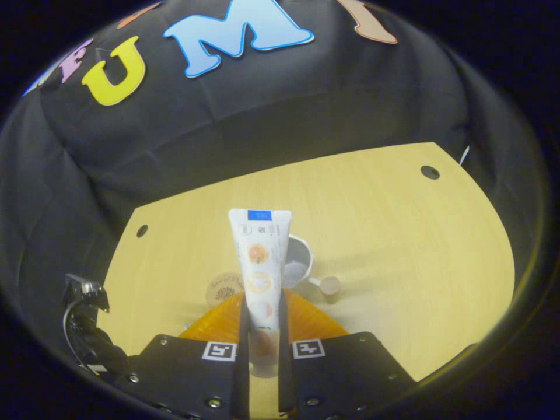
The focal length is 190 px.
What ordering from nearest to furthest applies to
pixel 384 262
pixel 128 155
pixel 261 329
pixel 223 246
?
pixel 261 329
pixel 384 262
pixel 223 246
pixel 128 155

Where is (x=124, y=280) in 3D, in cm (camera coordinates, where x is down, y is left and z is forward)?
(20.8, 39.6, 32.3)

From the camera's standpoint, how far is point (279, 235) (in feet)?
0.39

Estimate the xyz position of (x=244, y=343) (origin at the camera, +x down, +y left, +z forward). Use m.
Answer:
(0.077, 0.016, 0.071)

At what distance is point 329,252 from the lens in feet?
0.96

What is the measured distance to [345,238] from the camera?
0.992 ft

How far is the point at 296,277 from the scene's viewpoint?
0.837 feet

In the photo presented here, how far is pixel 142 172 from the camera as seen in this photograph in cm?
50.5

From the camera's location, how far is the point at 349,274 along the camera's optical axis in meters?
0.26

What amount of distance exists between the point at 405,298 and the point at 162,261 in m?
0.48

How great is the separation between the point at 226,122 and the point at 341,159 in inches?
12.22

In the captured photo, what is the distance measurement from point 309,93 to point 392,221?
0.36 metres

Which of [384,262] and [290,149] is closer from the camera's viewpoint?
[384,262]

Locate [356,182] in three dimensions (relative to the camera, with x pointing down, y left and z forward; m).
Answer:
(-0.067, -0.169, 0.382)

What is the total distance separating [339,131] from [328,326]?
47.7 cm

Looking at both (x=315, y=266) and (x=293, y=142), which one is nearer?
(x=315, y=266)

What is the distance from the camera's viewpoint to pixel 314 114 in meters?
0.40

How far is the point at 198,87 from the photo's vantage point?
326mm

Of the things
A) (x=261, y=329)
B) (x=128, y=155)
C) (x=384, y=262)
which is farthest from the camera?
(x=128, y=155)

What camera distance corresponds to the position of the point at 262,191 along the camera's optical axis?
0.43 meters

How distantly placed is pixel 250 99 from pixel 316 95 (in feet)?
0.51

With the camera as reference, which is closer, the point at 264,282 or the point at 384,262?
the point at 264,282

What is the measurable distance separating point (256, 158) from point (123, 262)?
51.1 centimetres
